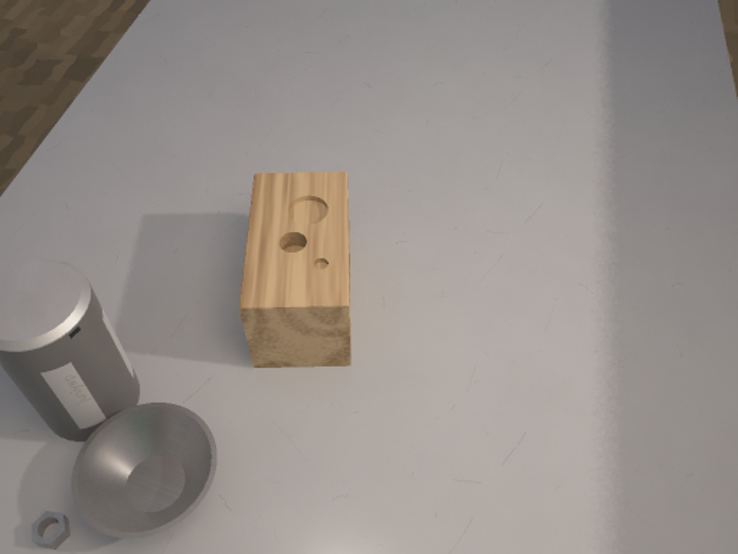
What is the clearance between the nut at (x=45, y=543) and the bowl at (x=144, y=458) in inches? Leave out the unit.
0.8
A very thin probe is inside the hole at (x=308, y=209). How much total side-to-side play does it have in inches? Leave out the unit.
1.2
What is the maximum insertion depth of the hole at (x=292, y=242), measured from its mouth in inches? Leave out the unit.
0.6
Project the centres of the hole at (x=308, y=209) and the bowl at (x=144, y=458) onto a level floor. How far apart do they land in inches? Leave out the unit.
8.0
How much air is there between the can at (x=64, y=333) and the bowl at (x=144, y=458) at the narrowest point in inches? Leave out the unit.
0.2
